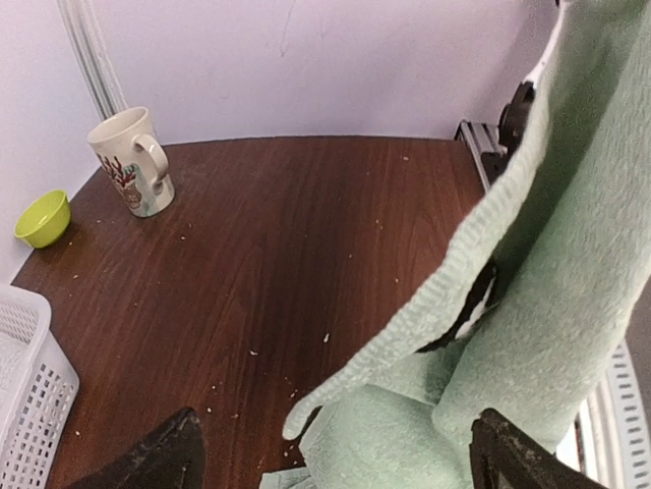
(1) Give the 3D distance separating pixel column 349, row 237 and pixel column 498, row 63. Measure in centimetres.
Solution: Roughly 41.0 centimetres.
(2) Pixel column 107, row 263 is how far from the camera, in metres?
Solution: Roughly 0.390 metres.
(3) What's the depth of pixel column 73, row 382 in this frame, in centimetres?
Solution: Roughly 25.6 centimetres.
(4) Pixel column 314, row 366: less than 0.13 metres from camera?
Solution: No.
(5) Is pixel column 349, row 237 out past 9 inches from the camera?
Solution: Yes.
